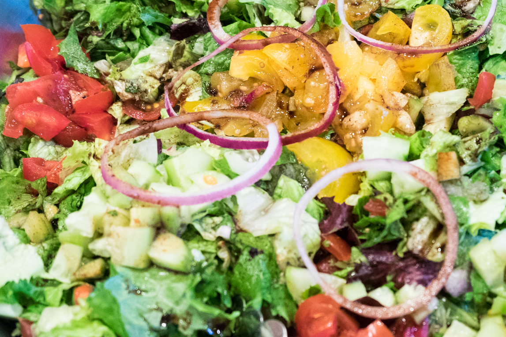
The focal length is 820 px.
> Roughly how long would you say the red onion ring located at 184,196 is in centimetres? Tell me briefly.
7.1 cm or so.
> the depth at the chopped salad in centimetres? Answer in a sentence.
The chopped salad sits about 33.4 cm away.
